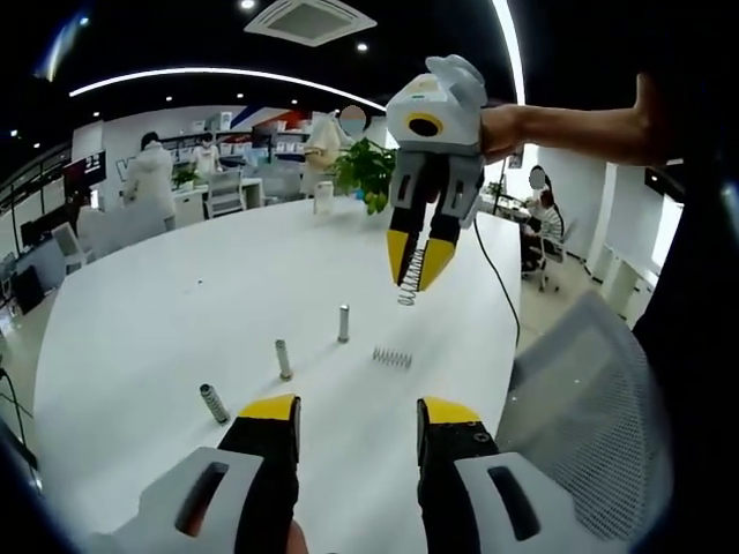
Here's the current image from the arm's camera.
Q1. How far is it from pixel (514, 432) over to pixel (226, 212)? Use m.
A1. ~3.25 m

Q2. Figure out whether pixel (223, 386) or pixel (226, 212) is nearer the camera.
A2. pixel (223, 386)

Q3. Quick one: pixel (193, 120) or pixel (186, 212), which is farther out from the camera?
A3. pixel (193, 120)

